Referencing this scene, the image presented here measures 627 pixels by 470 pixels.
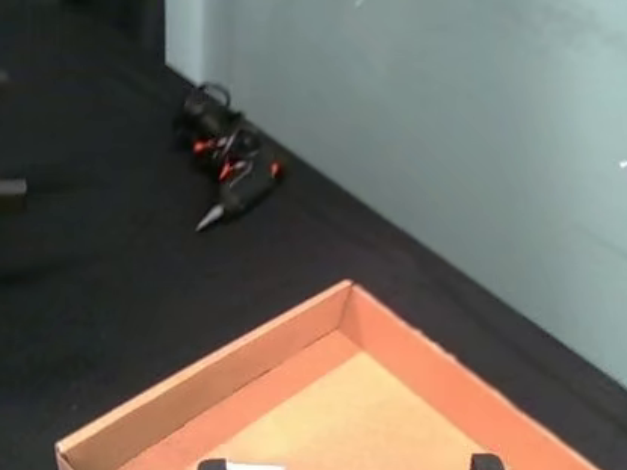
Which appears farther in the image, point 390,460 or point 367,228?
point 367,228

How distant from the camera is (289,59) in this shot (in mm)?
953

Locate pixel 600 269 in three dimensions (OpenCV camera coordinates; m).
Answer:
(0.330, 0.040, 0.684)

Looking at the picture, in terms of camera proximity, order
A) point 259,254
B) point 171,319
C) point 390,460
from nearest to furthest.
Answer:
point 390,460
point 171,319
point 259,254

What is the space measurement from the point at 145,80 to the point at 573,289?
0.545m

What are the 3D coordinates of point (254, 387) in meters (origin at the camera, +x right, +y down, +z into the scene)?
(-0.035, 0.090, 0.344)

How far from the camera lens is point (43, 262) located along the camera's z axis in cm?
39.2

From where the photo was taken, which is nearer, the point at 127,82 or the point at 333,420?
the point at 333,420

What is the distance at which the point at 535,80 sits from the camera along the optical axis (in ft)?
2.225

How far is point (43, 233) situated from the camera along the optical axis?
16.32 inches

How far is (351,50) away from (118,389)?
0.654m

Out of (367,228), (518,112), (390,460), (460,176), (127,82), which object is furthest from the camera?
(460,176)

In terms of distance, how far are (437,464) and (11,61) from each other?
56.5cm

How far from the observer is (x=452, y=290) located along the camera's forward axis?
18.10 inches

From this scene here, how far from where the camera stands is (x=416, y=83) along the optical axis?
2.599 ft

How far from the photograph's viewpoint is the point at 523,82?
0.689m

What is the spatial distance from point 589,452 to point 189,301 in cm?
27.2

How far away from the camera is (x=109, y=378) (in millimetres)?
330

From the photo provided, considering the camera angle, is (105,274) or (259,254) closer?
(105,274)

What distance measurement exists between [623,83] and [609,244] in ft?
0.565

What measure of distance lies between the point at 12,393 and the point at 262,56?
2.592 feet

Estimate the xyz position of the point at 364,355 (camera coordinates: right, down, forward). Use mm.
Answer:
(33, 79, 385)

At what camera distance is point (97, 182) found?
47.7 cm
